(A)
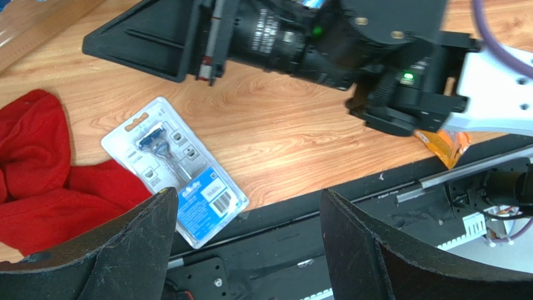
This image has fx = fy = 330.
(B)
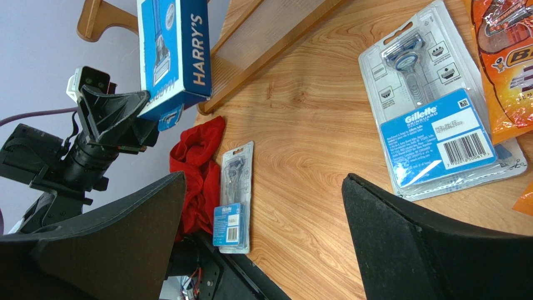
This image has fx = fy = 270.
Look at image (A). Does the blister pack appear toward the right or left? left
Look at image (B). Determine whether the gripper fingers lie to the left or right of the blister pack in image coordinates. left
